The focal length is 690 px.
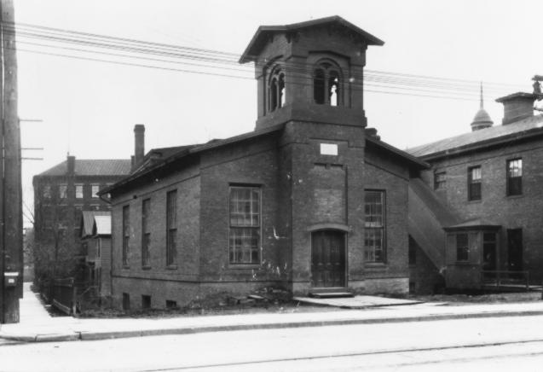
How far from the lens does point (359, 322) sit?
1633 centimetres

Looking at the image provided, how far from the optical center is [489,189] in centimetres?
3484

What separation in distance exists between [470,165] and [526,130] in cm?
487

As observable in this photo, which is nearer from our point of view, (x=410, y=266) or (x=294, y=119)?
(x=294, y=119)

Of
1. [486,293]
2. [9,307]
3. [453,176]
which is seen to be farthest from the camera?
[453,176]

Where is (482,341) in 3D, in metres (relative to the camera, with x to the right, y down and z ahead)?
(3.78, 2.79, 12.43)

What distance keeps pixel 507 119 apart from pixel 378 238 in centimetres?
1721

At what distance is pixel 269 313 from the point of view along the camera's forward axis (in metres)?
18.3

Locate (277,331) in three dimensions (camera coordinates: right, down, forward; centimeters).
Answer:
(13, 309, 1473)

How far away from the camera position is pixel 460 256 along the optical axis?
110 ft

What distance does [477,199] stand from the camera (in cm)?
3575

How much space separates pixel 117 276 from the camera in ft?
111

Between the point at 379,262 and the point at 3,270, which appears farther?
the point at 379,262

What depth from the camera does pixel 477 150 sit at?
116 feet

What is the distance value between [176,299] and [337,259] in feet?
19.3

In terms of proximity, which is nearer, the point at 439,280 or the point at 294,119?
the point at 294,119

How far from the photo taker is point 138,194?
30.1 metres

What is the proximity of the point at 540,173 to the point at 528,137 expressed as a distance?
1.77 meters

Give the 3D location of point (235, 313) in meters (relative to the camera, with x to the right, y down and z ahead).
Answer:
(-0.95, 3.38, 18.36)

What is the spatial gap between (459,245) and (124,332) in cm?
2346

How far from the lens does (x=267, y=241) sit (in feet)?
76.7

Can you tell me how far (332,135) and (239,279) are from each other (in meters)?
5.76

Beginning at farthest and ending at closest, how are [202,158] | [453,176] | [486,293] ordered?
1. [453,176]
2. [486,293]
3. [202,158]
